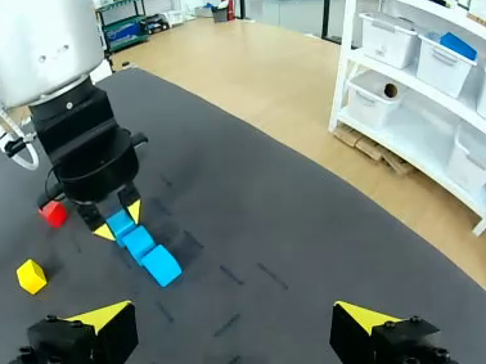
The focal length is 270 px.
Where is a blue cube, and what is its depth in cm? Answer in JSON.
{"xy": [160, 261], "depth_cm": 28.2}
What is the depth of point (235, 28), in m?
2.968
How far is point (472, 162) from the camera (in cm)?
95.6
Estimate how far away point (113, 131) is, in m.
0.203
